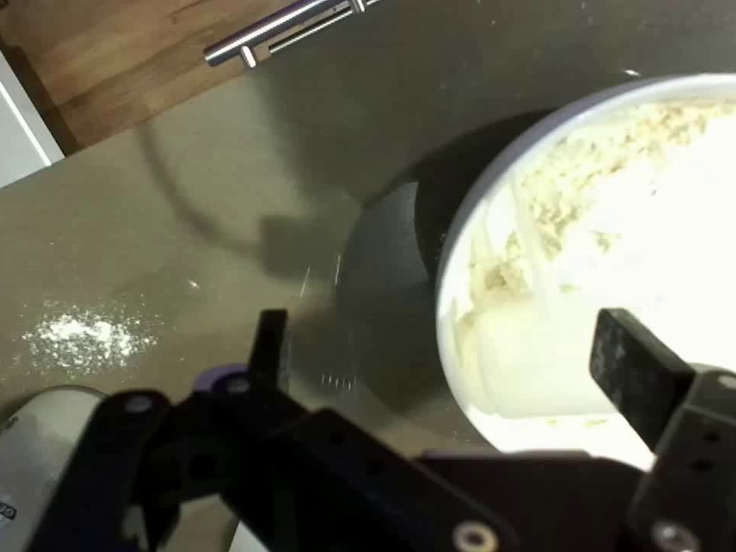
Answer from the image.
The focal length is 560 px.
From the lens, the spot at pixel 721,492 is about 8 cm away.
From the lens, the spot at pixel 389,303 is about 28 cm away.
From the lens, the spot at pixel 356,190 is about 26 cm away.
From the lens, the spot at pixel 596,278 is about 22 cm away.
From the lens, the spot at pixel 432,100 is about 25 cm away.
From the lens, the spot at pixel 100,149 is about 26 cm away.
